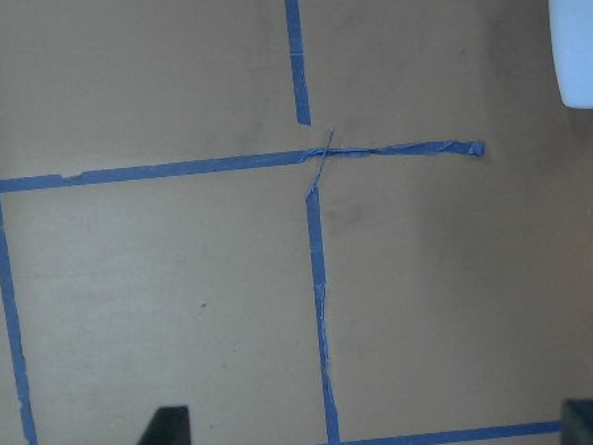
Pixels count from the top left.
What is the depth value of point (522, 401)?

49.7 centimeters

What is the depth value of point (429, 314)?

48.8 centimeters

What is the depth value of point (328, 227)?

47.8 centimeters

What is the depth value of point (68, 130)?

47.2 centimeters

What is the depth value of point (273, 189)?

47.5 centimeters

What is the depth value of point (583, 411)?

13.5 centimeters

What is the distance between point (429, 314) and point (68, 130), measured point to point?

31.6 centimeters

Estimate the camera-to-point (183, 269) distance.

48.8 centimeters

